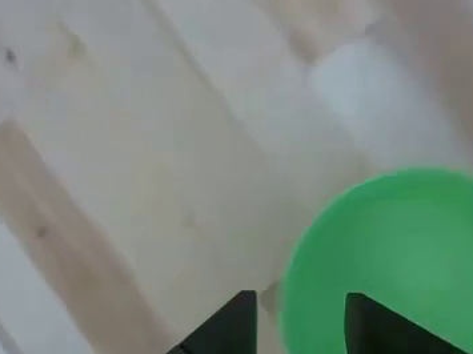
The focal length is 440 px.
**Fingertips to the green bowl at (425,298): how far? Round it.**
The fingertips are 12 centimeters from the green bowl at (425,298).

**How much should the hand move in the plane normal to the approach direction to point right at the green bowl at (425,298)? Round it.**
The alignment correction needed for the green bowl at (425,298) in the tool frame is 7 centimeters right and 5 centimeters down.

